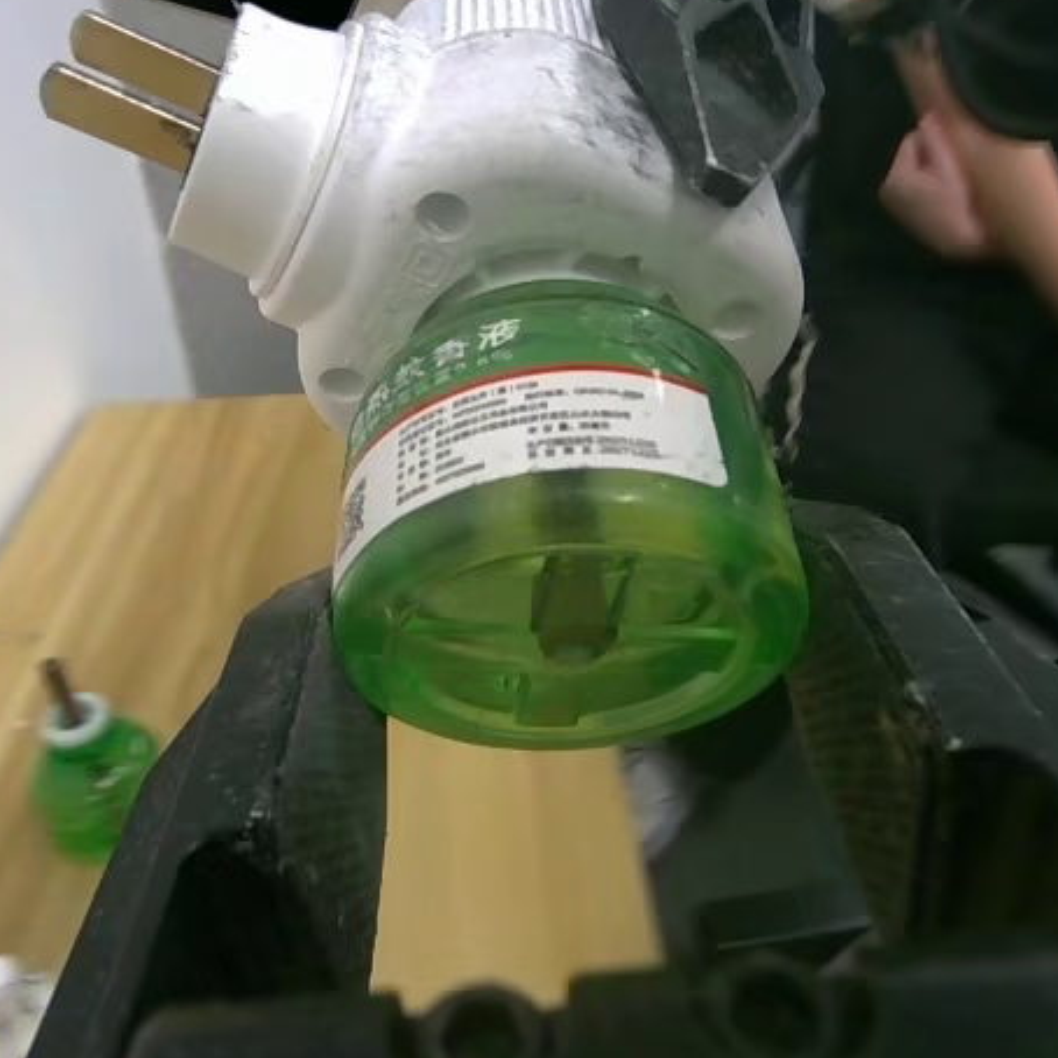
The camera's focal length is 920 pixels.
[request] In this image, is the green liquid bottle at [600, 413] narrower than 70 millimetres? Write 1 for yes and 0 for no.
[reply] 1
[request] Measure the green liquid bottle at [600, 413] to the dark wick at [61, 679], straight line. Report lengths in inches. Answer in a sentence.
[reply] From the green liquid bottle at [600, 413] to the dark wick at [61, 679] it is 11.5 inches.
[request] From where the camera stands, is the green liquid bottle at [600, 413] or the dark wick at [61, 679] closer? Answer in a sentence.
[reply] Of the green liquid bottle at [600, 413] and the dark wick at [61, 679], nearest the camera position is the green liquid bottle.
